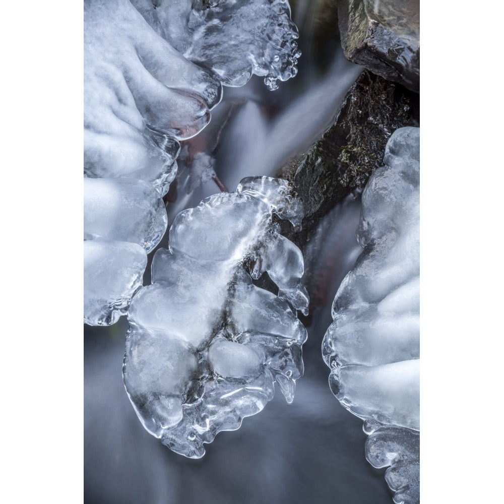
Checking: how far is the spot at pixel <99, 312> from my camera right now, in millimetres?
853

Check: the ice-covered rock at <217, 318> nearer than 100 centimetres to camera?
yes

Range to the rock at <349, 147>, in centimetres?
88.5

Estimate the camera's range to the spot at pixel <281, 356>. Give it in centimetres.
86.9

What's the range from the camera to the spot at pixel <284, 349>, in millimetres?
871

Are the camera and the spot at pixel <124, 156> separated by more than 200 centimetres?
no

